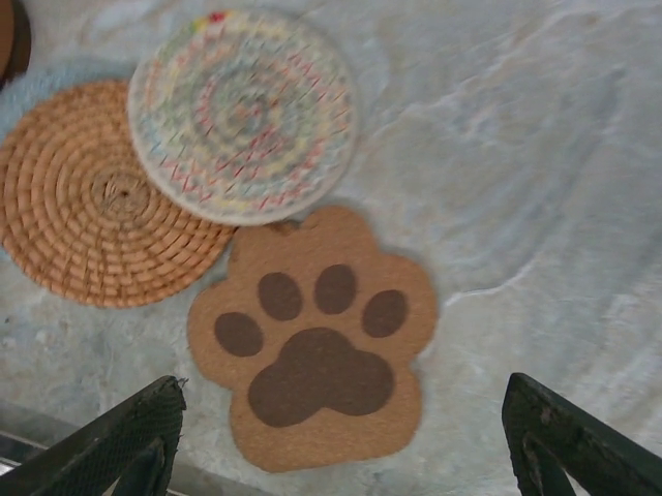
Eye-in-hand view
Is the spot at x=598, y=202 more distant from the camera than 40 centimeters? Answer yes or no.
No.

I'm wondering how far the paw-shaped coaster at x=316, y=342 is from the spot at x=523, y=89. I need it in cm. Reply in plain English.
That's roughly 16.5 centimeters.

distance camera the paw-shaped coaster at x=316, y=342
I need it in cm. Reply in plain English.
Somewhere near 19.1 centimeters.

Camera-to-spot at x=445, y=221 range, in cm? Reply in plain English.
About 20.1 centimeters from the camera.

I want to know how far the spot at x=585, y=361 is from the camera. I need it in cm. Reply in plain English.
That's 19.4 centimeters.

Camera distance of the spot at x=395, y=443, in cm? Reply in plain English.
Roughly 18.7 centimeters.

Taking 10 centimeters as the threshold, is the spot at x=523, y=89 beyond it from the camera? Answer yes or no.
Yes.

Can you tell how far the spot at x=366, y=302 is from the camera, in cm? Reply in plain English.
Depth: 19.2 centimeters.

